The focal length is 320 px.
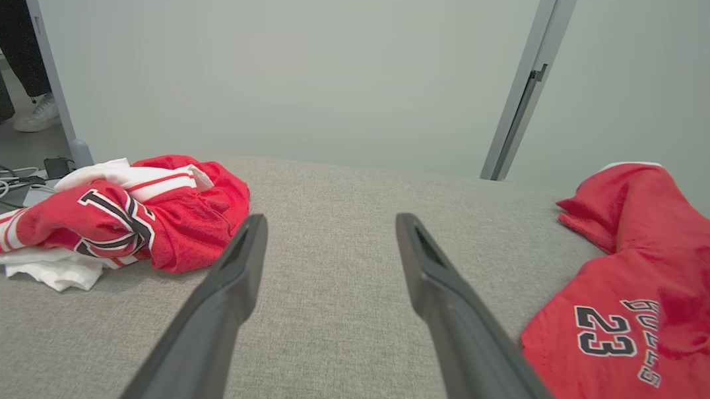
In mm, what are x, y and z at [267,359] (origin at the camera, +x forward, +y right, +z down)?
(199, -53, 97)

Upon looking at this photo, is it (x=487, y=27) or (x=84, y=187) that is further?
(x=487, y=27)

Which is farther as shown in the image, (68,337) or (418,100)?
(418,100)

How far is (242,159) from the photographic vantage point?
43.1cm

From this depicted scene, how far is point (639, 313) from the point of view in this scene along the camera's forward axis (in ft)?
0.733

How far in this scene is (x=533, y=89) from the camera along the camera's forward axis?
676 mm

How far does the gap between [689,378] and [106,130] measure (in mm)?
950

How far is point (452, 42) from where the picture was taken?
618 mm

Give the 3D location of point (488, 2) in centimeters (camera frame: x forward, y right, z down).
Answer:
(58.2, 24.5, -36.1)

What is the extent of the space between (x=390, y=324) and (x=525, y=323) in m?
0.099

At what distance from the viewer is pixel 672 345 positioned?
0.757 ft

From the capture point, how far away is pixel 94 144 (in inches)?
27.69

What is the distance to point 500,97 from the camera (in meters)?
0.678

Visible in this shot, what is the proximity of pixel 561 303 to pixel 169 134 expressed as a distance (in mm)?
756

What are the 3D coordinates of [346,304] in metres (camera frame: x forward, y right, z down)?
(0.238, -0.006, 0.075)

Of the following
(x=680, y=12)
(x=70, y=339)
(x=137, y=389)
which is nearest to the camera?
(x=137, y=389)

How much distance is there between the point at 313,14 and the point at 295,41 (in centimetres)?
6.1

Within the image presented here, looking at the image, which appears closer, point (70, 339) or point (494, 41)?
point (70, 339)

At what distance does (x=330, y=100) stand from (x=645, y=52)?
24.86 inches

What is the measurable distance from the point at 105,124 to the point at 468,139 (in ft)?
2.650

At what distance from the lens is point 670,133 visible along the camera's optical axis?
71.5cm

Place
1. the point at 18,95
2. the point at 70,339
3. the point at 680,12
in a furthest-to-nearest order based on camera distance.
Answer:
the point at 18,95
the point at 680,12
the point at 70,339

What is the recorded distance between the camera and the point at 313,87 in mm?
654
